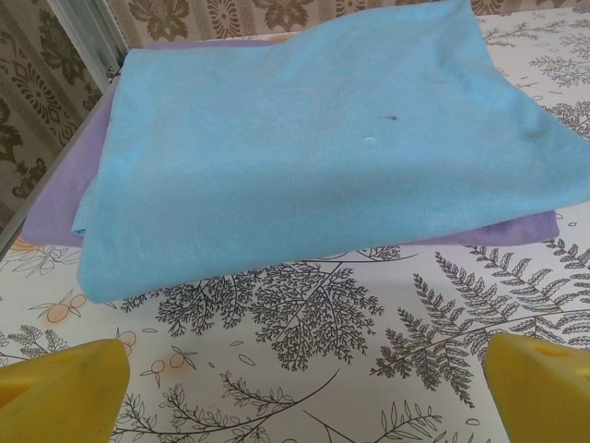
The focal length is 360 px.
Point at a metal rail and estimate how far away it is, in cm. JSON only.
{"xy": [88, 38], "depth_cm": 39.5}
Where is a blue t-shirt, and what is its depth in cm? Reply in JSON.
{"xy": [313, 138], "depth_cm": 18.9}
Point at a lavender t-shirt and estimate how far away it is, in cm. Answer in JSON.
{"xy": [54, 197], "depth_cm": 21.6}
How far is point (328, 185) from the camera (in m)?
0.170
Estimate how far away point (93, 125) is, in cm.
25.5
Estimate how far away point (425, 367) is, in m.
0.151
